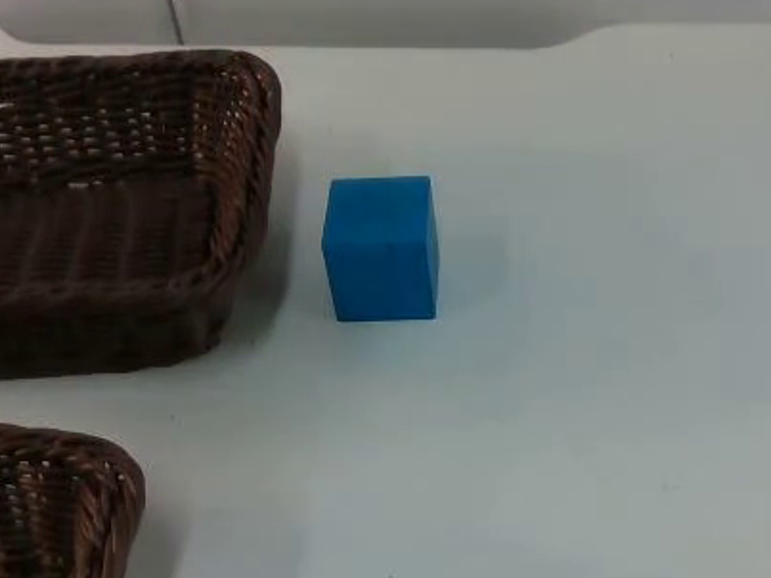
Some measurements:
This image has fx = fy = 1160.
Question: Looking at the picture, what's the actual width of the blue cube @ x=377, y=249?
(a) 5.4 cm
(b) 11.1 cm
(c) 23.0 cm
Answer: a

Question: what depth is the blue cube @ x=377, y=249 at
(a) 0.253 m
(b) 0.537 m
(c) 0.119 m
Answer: b

